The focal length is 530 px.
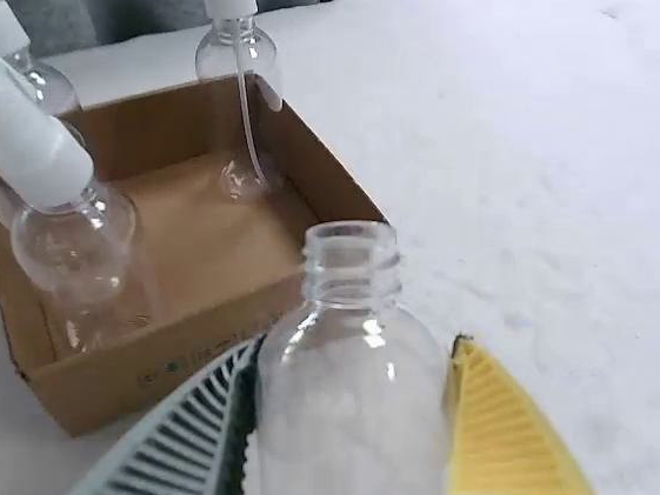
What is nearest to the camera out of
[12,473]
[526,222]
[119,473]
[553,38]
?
[119,473]

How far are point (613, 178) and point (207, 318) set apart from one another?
0.26 m

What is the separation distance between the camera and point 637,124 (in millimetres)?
364

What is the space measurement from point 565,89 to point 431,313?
23.1 cm

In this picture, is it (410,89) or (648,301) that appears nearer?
(648,301)

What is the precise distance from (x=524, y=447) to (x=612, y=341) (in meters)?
0.19

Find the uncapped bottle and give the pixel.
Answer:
(350,432)

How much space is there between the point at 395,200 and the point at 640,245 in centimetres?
13.5

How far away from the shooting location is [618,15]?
466mm

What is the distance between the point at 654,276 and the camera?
0.909 ft

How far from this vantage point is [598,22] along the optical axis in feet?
1.50

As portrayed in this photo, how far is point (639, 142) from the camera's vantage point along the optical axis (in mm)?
351

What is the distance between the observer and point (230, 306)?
0.697 ft

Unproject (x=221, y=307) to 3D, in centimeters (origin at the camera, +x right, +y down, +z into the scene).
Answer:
(-4.3, 2.4, 21.1)

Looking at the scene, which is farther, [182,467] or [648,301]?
[648,301]

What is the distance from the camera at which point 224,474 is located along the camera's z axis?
0.283ft

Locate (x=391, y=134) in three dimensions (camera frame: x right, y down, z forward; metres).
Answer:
(0.041, -0.075, 0.354)

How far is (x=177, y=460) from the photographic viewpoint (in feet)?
0.28
